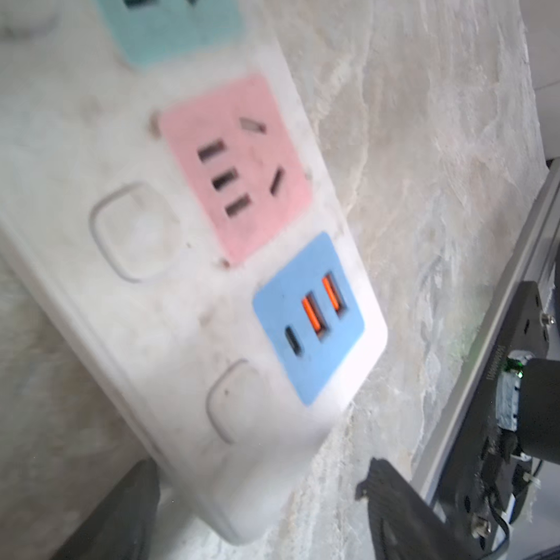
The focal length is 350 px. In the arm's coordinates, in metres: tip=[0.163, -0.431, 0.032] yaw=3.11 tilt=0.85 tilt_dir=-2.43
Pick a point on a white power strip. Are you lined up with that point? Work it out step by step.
White power strip: at (181, 249)
Going straight down, the gripper lands at: (265, 470)
Error right in the image ~ -0.028 m
Error up in the image ~ 0.053 m
Image right, in the arm's axes = (cos(yaw), sin(yaw)) = (cos(3.11), sin(3.11)) = (-1.000, 0.032)
Image up, in the arm's axes = (-sin(yaw), cos(yaw)) = (-0.032, -1.000)
Move = error right * image right + error up * image up = -0.028 * (-1.000, 0.032) + 0.053 * (-0.032, -1.000) = (0.026, -0.054) m
Target = tip + move = (0.163, -0.431) + (0.026, -0.054) = (0.189, -0.485) m
Length of the move = sqrt(0.026**2 + (-0.054)**2) = 0.060 m
Lined up (within 0.02 m)? 0.060 >= 0.02, so no
